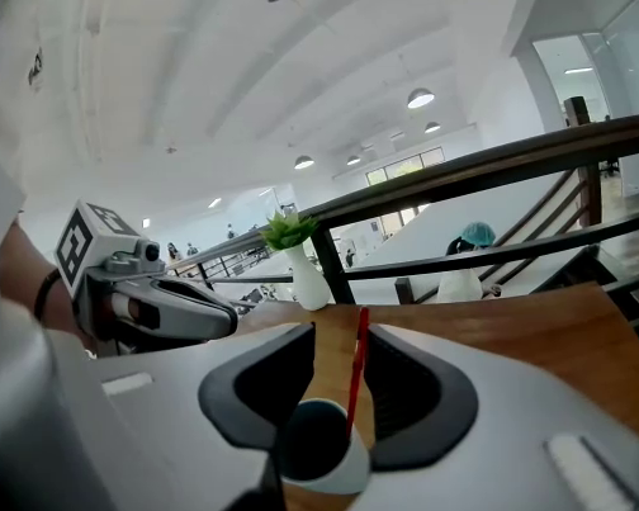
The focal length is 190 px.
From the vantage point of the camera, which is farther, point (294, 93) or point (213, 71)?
point (294, 93)

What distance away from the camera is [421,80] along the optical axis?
11.100 ft

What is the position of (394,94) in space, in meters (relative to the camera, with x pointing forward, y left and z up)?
(3.968, -2.017, 4.459)

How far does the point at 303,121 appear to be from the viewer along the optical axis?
477.7cm

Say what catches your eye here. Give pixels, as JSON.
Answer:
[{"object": "cup", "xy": [317, 455]}, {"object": "star stick", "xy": [355, 369]}]

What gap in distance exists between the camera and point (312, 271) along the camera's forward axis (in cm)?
58.3

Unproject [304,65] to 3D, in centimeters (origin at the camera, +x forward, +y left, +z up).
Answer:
(265.0, 38.7, 359.3)

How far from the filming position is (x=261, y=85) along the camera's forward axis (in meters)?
2.938

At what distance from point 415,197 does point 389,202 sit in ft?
0.199

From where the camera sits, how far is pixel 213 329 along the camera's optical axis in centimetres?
14.3

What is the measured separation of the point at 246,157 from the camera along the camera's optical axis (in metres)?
5.104

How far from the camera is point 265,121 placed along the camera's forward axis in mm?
4305

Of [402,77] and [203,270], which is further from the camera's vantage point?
[402,77]

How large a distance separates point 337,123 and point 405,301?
559.3 cm

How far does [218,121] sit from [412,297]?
17.348ft

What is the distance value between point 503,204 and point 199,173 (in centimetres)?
588.5

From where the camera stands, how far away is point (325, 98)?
12.802ft

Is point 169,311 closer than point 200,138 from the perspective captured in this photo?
Yes
